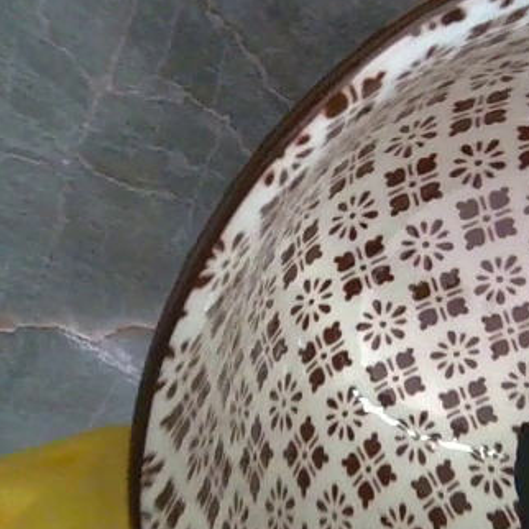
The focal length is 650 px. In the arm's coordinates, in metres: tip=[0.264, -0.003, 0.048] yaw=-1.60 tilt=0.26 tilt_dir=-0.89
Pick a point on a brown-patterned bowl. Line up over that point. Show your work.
Brown-patterned bowl: pixel (510, 285)
Going straight down, the gripper lands at: (316, 416)
Error right in the image ≈ 0.039 m
Error up in the image ≈ 0.014 m
Image right, in the arm's axes = (cos(yaw), sin(yaw)) = (cos(-1.60), sin(-1.60)) = (-0.029, -1.000)
Image up, in the arm's axes = (-sin(yaw), cos(yaw)) = (1.000, -0.029)
Move = error right · image right + error up · image up = 0.039 · (-0.029, -1.000) + 0.014 · (1.000, -0.029) = (0.013, -0.039) m
New position = tip + move = (0.264, -0.003) + (0.013, -0.039) = (0.277, -0.042) m
Distance to move = √(0.013² + (-0.039)²) = 0.041 m
Already lined up (within 0.02 m)? 0.041 ≥ 0.02, so no
